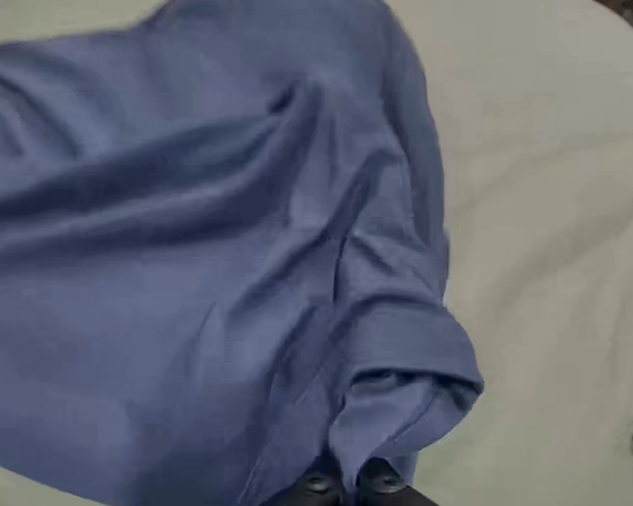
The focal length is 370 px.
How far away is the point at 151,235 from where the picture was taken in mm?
208

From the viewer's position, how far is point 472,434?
0.397 feet

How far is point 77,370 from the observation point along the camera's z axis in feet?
0.60

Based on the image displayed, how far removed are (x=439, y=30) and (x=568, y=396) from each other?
0.30m

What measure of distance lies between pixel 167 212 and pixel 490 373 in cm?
19.0

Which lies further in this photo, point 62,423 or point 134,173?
point 134,173

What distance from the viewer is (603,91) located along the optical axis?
0.28 meters

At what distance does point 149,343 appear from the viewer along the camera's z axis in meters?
0.19

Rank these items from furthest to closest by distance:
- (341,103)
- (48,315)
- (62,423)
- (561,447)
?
(341,103) → (48,315) → (62,423) → (561,447)

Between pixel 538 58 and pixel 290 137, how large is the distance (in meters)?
0.27

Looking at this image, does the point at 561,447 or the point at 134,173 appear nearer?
the point at 561,447

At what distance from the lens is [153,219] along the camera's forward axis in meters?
0.21

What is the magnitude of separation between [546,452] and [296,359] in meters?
0.12

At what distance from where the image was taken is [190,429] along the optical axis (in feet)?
0.53

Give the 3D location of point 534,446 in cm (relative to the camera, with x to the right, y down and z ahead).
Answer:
(8.7, 7.6, 11.7)

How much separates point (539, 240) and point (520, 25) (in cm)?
34.3

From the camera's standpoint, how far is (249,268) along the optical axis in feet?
0.65

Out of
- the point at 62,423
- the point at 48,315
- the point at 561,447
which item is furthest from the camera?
the point at 48,315

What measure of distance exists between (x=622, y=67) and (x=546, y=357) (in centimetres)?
50.4

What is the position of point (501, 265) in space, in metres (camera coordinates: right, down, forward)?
(0.084, 0.004, 0.154)

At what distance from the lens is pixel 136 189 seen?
223mm

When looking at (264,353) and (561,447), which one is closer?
(561,447)

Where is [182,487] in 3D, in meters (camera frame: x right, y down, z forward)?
(-0.070, 0.114, 0.152)
